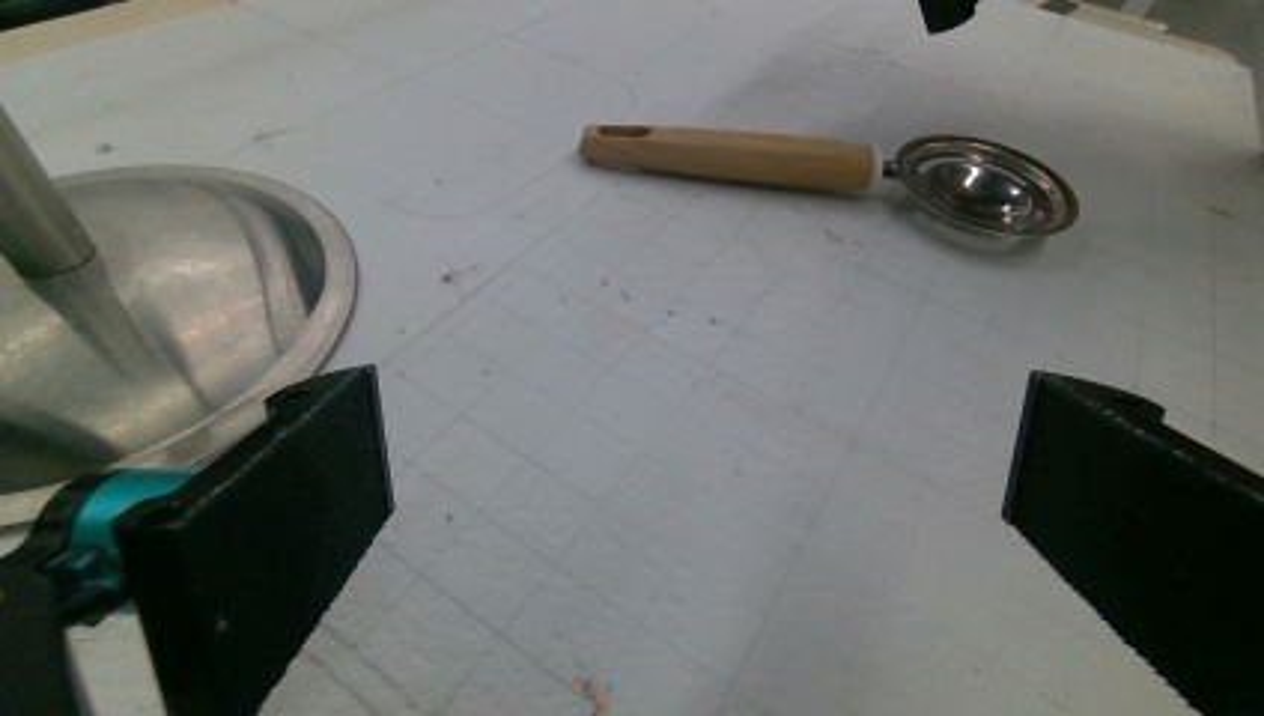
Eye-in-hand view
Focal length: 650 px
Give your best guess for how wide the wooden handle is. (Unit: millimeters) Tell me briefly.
Best guess: 20 mm.
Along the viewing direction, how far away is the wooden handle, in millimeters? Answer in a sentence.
The camera is 268 mm from the wooden handle.
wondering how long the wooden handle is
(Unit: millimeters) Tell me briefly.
Maybe 126 mm.
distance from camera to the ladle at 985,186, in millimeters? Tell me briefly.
Roughly 284 mm from the viewpoint.
